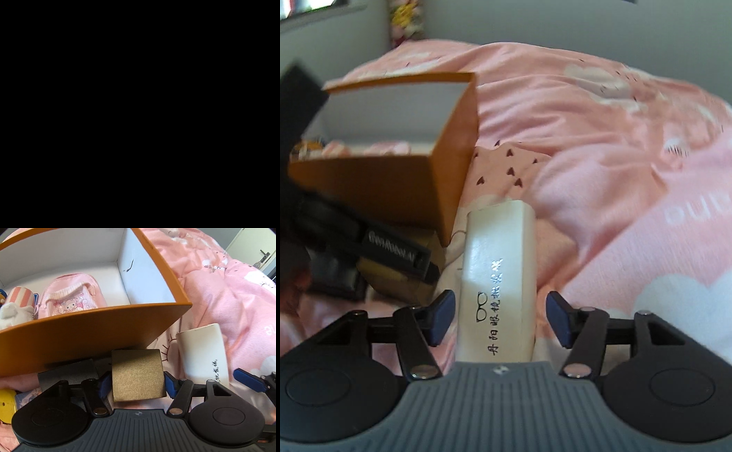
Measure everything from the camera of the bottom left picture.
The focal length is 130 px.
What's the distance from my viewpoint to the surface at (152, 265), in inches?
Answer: In this image, the depth of the surface at (152, 265) is roughly 5.6 inches.
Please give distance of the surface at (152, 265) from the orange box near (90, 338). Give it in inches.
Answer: Measured point to point, the surface at (152, 265) and the orange box near (90, 338) are 4.7 inches apart.
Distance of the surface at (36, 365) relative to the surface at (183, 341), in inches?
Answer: The vector from the surface at (183, 341) to the surface at (36, 365) has a length of 7.4 inches.
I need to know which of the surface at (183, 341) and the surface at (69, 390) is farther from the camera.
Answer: Checking the surface at (183, 341) against the surface at (69, 390), the farther from the camera turns out to be the surface at (183, 341).
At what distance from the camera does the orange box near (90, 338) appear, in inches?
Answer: Relative to the camera, the orange box near (90, 338) sits at a depth of 3.9 inches.
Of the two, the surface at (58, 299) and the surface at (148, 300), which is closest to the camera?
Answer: For the surface at (58, 299) versus the surface at (148, 300), closer to the camera is the surface at (58, 299).
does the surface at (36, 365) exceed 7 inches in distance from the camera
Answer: No
